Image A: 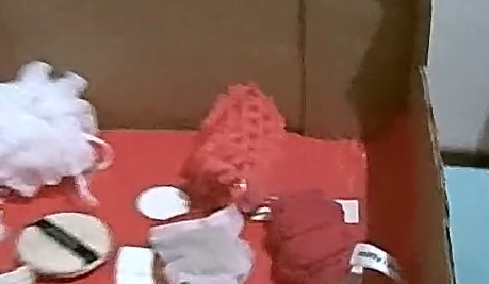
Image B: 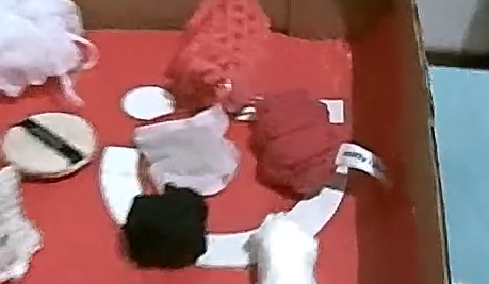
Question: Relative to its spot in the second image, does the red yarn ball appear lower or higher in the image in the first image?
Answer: lower

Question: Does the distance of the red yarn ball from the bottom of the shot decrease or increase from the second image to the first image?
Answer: decrease

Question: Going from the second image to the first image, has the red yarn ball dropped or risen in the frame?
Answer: dropped

